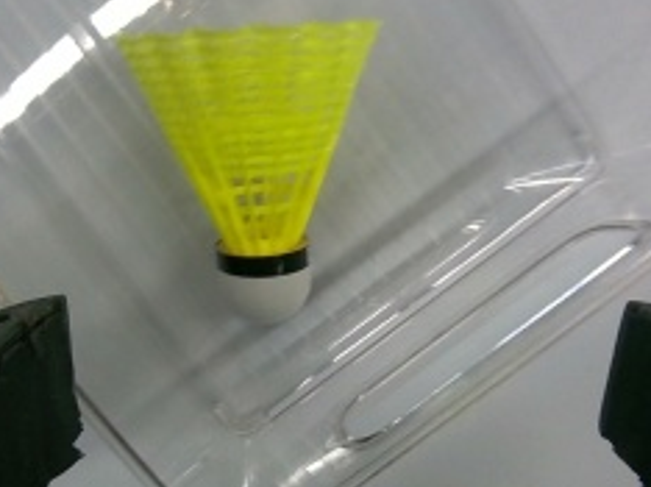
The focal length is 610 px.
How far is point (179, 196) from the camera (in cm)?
18.8
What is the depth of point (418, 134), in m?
0.19
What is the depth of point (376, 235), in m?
0.20
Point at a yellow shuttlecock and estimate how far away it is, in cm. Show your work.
Position in the image: (246, 87)
Opposite edges: (248, 29), (263, 321)
Apparent size = sqrt((263 - 248)**2 + (321 - 29)**2) = 292 px
Actual size ~ 7.5 cm
Depth = focal length * actual size / apparent size = 610 * 7.5 / 292 = 15.7 cm
